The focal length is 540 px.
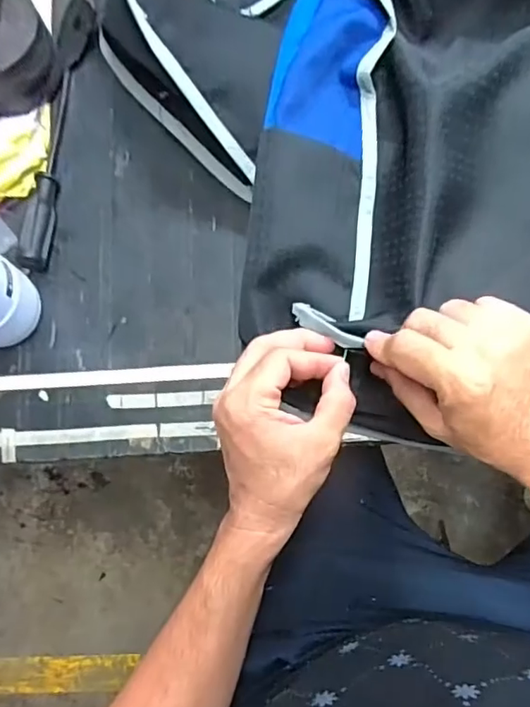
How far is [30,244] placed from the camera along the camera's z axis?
55.8 cm

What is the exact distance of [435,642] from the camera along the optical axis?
0.337 metres

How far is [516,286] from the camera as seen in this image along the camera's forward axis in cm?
41.7

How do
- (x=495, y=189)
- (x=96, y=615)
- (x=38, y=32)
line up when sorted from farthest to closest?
(x=96, y=615) → (x=38, y=32) → (x=495, y=189)

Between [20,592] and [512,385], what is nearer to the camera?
[512,385]

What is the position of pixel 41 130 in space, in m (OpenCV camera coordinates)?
(-0.200, -0.191, 0.610)

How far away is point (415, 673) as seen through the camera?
299mm

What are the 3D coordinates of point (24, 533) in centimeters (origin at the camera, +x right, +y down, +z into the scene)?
(-54.8, 43.2, 127.9)

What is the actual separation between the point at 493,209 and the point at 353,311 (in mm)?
130

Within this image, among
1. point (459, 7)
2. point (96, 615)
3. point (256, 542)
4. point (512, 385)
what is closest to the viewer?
point (512, 385)

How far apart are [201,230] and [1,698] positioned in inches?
48.63

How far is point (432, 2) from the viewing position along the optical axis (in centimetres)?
47.3

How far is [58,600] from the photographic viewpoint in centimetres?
122.0

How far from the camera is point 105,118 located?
0.618m

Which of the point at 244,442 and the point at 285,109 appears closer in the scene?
the point at 244,442

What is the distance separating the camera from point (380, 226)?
1.480 ft

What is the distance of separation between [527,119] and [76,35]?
42.7 cm

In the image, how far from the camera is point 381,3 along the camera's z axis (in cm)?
45.7

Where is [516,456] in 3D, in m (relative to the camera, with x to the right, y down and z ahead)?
(0.160, 0.066, 0.318)

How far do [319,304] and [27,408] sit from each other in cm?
28.9

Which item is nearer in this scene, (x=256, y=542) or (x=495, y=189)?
(x=256, y=542)

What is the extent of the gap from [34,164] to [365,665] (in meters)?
0.533

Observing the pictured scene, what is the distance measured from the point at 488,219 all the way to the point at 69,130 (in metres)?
0.408
